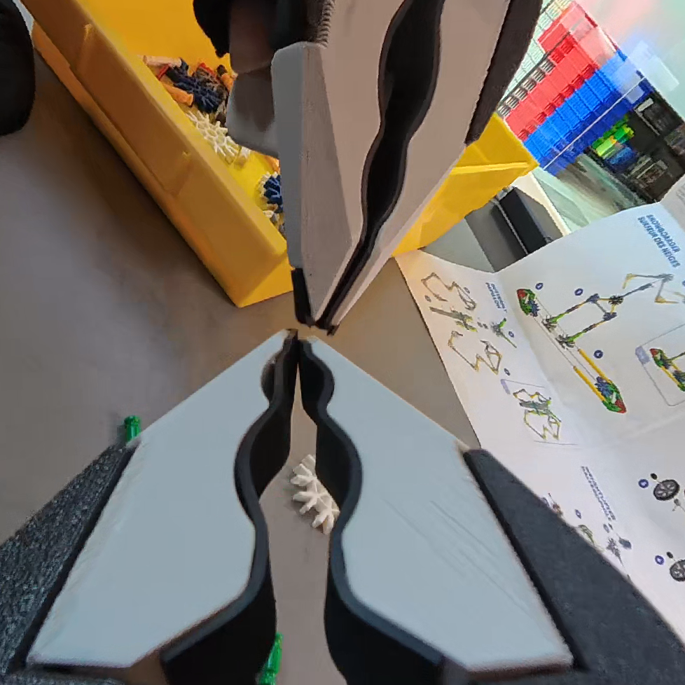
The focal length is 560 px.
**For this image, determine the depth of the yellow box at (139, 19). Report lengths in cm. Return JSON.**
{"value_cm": 35.4}

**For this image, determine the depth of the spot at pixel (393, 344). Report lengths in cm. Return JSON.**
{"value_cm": 37.1}

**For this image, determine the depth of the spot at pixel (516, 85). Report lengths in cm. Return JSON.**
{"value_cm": 513.5}

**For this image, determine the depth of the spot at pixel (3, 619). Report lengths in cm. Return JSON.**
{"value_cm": 6.2}

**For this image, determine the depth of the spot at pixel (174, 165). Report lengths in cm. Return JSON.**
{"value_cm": 25.8}

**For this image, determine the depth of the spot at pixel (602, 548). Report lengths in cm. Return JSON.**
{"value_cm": 38.6}

